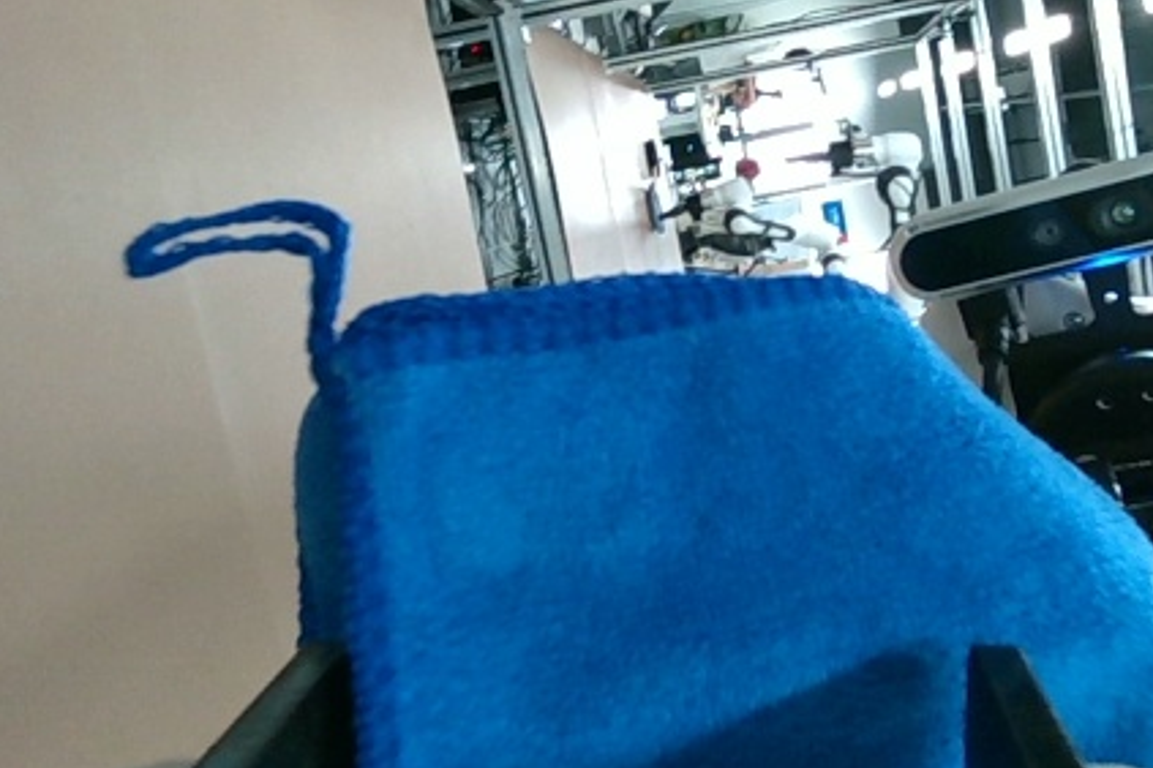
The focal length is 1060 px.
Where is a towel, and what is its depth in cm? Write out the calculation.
Pixel: (658, 546)
Opposite edges: (345, 644), (1038, 439)
Apparent size = √((1038 - 345)² + (644 - 439)²) = 723 px
True size ≈ 11.6 cm
Distance from the camera = focal length · true size / apparent size = 1060 · 11.6 / 723 = 17.0 cm
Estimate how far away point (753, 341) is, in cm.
18.1
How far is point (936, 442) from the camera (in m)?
0.18
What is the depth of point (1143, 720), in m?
0.17
